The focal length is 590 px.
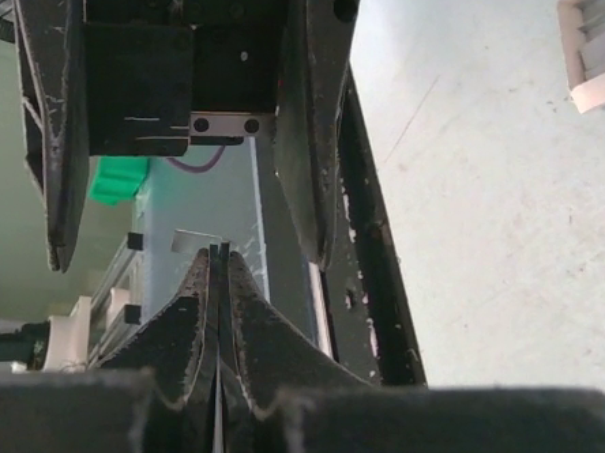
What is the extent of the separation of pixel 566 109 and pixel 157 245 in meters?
0.65

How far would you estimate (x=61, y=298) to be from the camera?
6.683ft

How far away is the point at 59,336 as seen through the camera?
1.05 metres

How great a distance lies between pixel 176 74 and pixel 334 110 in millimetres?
68

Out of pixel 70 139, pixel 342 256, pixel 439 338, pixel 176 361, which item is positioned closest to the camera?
pixel 176 361

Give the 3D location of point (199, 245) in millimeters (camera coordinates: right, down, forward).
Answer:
(-122, 22, 683)

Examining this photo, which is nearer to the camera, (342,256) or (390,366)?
(390,366)

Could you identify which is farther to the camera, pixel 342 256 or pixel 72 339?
pixel 72 339

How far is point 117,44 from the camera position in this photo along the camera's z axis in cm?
19.5

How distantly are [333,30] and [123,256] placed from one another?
82.5cm

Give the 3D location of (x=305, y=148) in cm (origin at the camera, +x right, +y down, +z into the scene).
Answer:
(0.0, -2.2, 16.8)

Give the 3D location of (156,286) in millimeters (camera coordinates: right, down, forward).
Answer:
(-206, 84, 810)

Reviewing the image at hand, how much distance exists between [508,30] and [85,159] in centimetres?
24.9

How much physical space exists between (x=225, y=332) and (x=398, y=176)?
0.31m

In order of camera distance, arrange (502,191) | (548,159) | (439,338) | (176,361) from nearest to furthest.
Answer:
(176,361)
(548,159)
(502,191)
(439,338)

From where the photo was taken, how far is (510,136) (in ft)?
1.02

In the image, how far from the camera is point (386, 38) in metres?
0.42

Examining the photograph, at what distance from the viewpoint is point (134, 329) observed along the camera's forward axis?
830mm

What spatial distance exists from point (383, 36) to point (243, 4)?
9.73 inches

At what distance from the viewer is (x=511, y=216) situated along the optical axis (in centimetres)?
30.5

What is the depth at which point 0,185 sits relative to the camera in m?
1.60

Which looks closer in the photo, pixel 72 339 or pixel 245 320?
pixel 245 320

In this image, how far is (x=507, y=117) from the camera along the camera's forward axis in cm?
31.6
